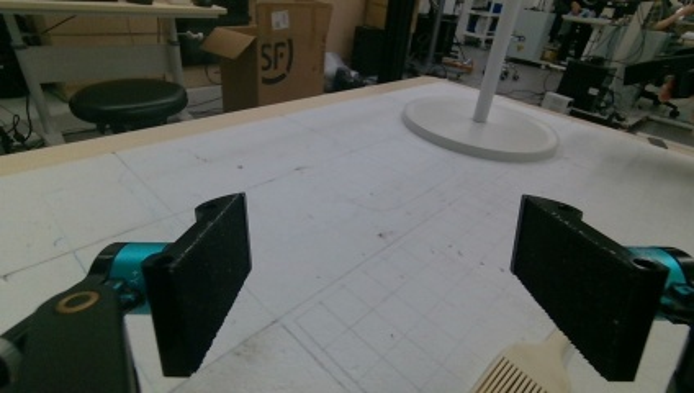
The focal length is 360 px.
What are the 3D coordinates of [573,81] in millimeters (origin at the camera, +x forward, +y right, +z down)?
(2820, 1811, -925)

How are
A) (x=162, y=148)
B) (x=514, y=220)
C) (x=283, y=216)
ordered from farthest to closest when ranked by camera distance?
(x=162, y=148) → (x=514, y=220) → (x=283, y=216)

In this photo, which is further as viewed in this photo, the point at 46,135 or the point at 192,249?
the point at 46,135

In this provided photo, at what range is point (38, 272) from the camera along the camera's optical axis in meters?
0.21

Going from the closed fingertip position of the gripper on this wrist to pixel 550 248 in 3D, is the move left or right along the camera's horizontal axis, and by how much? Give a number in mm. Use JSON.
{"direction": "right", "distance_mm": 40}

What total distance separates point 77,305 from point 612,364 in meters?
0.10

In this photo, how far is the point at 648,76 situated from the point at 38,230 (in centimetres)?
61.9

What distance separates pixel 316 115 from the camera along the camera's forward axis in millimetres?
476

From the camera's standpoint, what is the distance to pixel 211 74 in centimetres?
251.3

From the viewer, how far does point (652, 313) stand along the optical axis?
63 mm

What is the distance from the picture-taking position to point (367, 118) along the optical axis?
48.4 cm

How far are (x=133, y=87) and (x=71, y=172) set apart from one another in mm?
954

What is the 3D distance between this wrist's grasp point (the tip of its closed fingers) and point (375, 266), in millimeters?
134

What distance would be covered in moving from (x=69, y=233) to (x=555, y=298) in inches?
11.06

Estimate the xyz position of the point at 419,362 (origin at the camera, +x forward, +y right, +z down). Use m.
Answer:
(0.183, 0.038, 0.086)

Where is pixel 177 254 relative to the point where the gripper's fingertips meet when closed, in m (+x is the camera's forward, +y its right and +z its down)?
(-0.046, -0.042, 0.004)

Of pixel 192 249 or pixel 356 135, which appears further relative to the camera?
pixel 356 135

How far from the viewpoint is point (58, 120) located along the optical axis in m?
1.58

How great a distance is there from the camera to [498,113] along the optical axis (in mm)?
528

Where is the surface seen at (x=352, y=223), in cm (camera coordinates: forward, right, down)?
(27.9, 0.4, 2.1)

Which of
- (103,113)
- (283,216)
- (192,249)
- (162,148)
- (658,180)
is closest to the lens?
(192,249)

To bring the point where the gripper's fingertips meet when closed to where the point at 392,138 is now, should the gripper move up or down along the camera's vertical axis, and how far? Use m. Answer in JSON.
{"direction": "up", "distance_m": 0.078}

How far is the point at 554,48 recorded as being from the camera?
4355mm

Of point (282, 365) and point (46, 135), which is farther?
point (46, 135)

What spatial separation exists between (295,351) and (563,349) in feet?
0.49

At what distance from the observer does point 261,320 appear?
0.639ft

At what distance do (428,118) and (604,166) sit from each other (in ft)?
0.73
